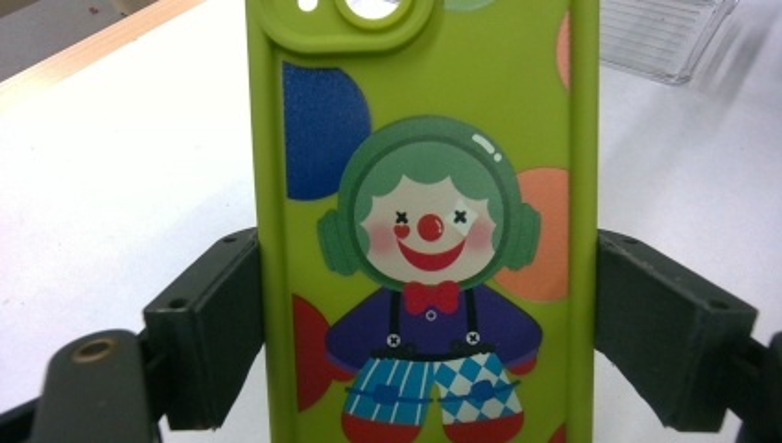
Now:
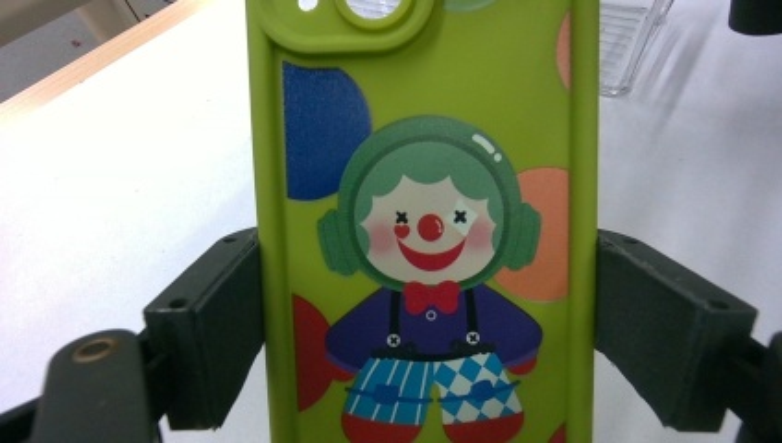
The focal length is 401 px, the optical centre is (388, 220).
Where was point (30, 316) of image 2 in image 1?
[105, 260]
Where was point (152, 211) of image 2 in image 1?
[217, 168]
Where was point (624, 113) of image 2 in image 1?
[684, 101]
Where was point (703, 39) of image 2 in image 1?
[764, 34]
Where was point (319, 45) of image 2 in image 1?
moved
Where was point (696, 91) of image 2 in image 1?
[757, 83]
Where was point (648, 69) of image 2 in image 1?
[707, 60]
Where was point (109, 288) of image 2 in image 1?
[180, 239]
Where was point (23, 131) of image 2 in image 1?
[81, 87]
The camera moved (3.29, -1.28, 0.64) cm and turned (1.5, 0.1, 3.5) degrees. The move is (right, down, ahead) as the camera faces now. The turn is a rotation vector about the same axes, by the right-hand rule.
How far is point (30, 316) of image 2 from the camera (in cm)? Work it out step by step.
In image 1: (105, 260)
Lens distortion: small
With the camera's turn undone = (105, 260) rotated by (-1.5, -0.1, -3.5) degrees = (106, 288)
Parallax in x = 106 - 30 = 76 px
Pixels from centre = 106 - 388 = -282 px
Depth = (focal length * move right - pixels from centre * move ahead) / parallax = (401 * 3.29 - (-282) * 0.64) / 76 = (1319.29 - (-180.48)) / 76 = 1499.77 / 76 = 19.7 cm
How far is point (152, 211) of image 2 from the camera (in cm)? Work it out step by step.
In image 1: (217, 168)
Lens distortion: small
With the camera's turn undone = (217, 168) rotated by (-1.5, -0.1, -3.5) degrees = (214, 189)
Parallax in x = 214 - 152 = 62 px
Pixels from centre = 214 - 388 = -174 px
Depth = (focal length * move right - pixels from centre * move ahead) / parallax = (401 * 3.29 - (-174) * 0.64) / 62 = (1319.29 - (-111.36)) / 62 = 1430.65 / 62 = 23.1 cm
